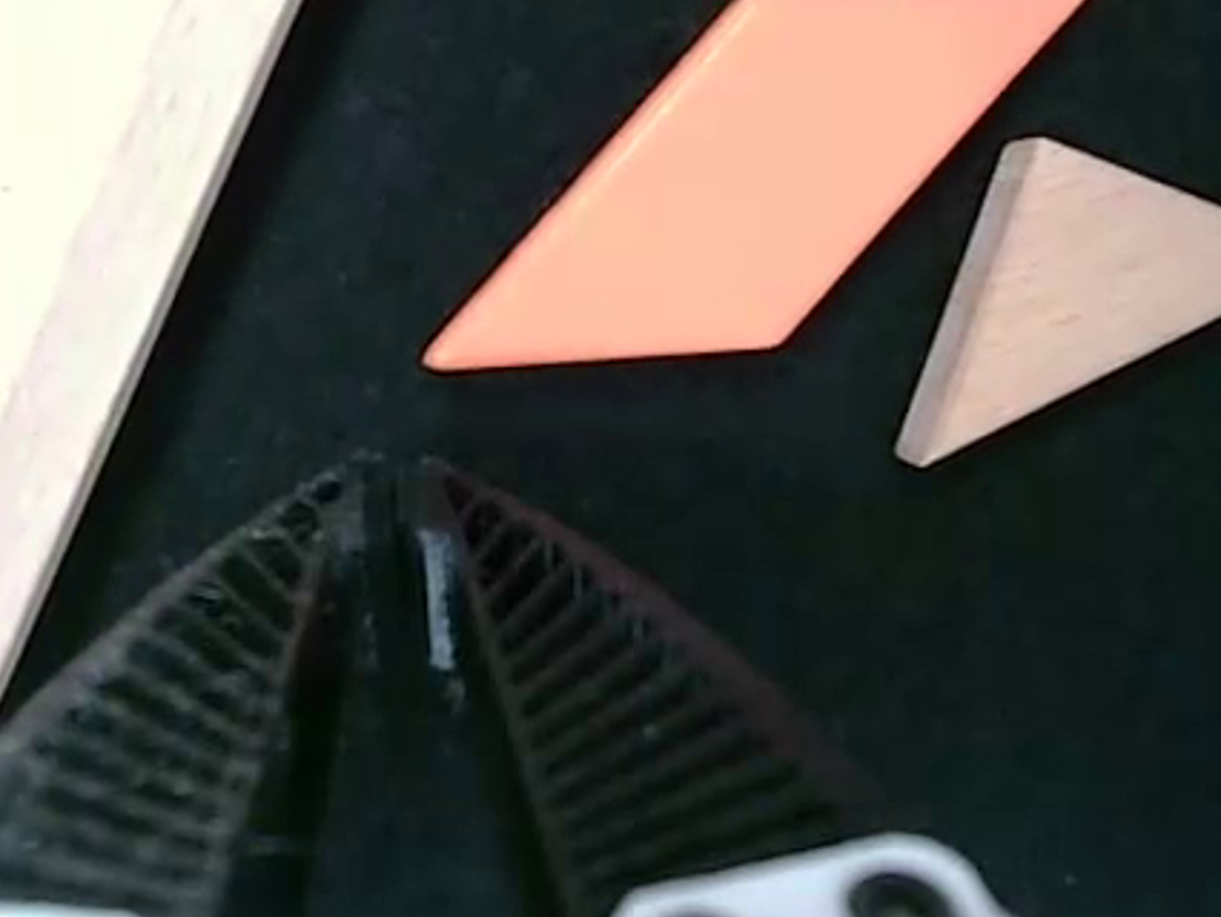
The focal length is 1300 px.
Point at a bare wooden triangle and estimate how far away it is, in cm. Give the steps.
Pixel: (1093, 290)
Opposite edges: (1010, 146), (1122, 369)
Size in pixels = sqrt((1122 - 1010)^2 + (369 - 146)^2) = 250 px
Physical size: about 2.6 cm
Distance = focal length * physical size / size in pixels = 1300 * 2.6 / 250 = 13.5 cm
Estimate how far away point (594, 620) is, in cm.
10.9
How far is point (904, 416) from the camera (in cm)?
14.1
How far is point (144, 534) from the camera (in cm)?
13.3
